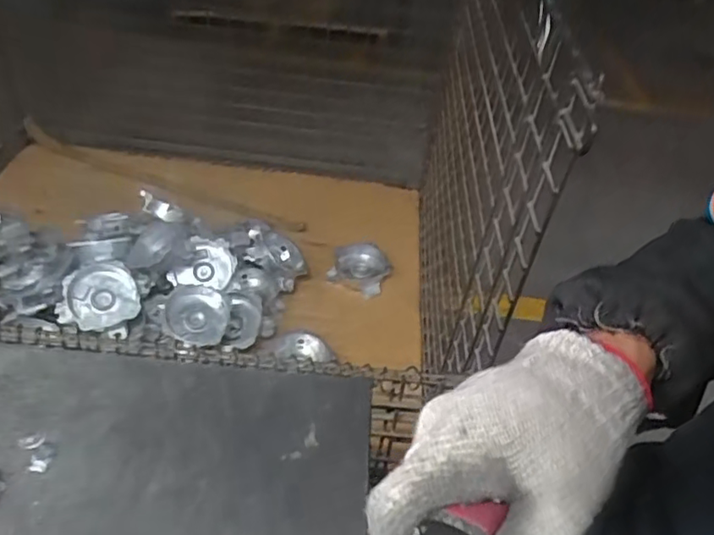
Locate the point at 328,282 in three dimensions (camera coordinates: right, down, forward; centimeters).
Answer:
(-6.6, 3.5, 138.4)

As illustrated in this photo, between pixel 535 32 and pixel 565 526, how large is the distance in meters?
0.640

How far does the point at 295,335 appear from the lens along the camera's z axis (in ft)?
3.999

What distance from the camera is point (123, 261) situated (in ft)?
3.924

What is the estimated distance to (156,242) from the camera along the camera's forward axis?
125.5cm

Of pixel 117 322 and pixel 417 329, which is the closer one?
pixel 117 322

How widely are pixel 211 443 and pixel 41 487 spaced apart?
0.094 meters

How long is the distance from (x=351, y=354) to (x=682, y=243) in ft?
2.999

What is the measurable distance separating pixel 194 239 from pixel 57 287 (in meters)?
0.286

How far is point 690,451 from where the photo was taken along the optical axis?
28.1 centimetres

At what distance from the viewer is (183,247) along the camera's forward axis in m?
1.244

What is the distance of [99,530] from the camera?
0.315 m

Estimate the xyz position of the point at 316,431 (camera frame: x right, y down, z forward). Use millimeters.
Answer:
(-25, 103, 371)

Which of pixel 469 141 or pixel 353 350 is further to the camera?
pixel 353 350

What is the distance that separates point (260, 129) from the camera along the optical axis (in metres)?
1.603

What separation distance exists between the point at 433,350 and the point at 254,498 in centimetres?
85.6

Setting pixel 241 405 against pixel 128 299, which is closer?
pixel 241 405

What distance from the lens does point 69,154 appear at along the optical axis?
65.19 inches

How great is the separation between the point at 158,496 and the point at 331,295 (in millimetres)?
1023

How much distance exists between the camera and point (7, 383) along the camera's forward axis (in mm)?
375

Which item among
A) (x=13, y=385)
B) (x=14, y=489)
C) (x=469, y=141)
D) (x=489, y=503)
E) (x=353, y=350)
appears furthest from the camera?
(x=353, y=350)

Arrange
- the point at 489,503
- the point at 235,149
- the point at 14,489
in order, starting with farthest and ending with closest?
the point at 235,149
the point at 14,489
the point at 489,503

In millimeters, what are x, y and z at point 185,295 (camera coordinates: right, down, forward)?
(-343, 55, 1183)
